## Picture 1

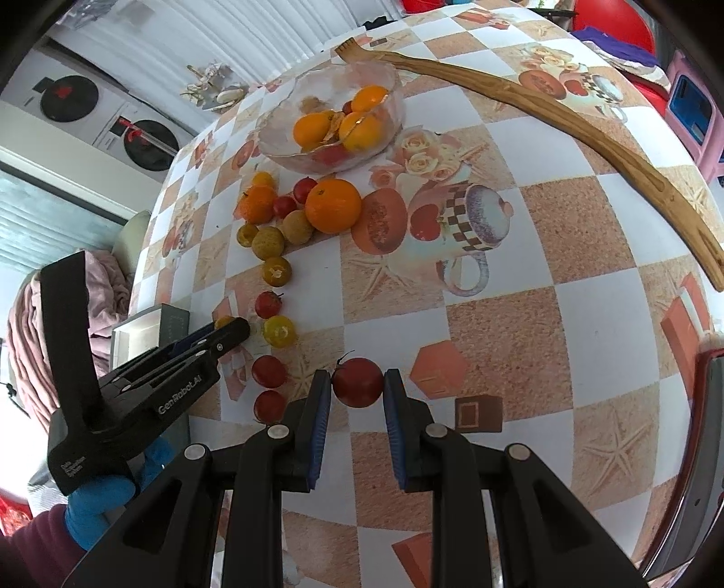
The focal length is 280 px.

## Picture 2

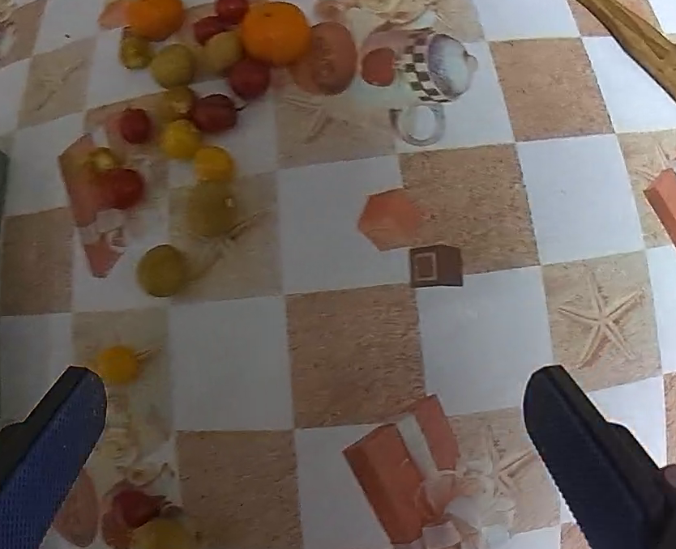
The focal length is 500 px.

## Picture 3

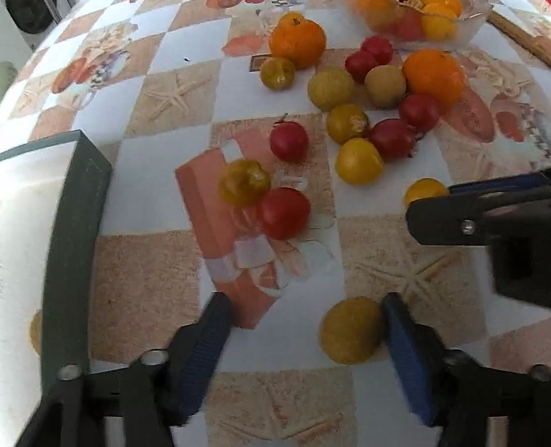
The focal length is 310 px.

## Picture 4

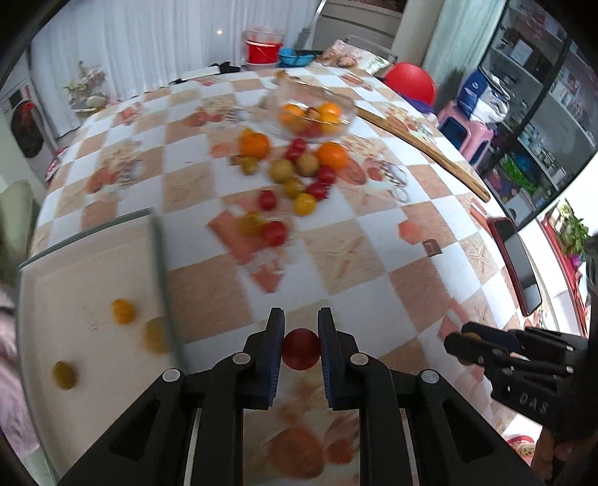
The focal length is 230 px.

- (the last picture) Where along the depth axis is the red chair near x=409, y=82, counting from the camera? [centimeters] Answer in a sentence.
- The red chair near x=409, y=82 sits about 85.3 centimetres away.
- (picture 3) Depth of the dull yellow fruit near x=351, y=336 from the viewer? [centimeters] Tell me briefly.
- 10.3 centimetres, roughly.
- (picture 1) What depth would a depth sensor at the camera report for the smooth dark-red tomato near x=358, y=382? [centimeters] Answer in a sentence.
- I'd say 11.6 centimetres.
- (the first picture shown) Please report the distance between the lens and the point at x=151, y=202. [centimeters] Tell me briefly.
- Roughly 106.3 centimetres from the viewpoint.
